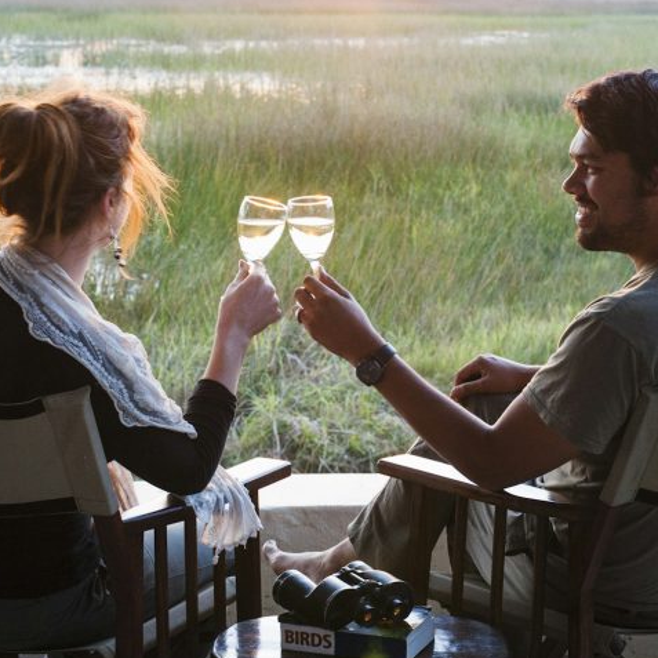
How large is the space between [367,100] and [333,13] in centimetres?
25

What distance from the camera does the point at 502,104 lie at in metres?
3.98

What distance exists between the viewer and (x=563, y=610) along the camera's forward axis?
7.47ft

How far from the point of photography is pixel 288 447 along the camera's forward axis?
3705mm

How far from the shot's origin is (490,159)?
393 centimetres

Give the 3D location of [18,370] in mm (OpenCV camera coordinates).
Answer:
(-411, 55, 2097)

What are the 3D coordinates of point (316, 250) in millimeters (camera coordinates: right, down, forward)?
(-19, -123, 2468)

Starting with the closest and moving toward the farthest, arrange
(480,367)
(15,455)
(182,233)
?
(15,455)
(480,367)
(182,233)

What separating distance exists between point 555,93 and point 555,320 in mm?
603

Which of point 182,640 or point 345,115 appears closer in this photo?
point 182,640

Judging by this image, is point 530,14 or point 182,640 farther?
point 530,14

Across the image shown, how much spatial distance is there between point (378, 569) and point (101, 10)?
78.5 inches

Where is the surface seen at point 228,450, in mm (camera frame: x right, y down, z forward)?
(-236, 284, 3699)

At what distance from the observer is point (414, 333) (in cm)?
385

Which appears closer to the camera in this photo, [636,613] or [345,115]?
[636,613]

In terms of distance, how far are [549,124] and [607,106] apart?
175cm

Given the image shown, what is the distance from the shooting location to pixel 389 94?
3939 millimetres

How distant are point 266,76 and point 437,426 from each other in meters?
1.88

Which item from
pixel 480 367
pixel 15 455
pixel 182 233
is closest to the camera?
pixel 15 455

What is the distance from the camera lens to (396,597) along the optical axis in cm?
206

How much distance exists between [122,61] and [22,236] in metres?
1.71

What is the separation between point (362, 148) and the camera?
3887mm

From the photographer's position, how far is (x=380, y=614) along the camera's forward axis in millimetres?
2059
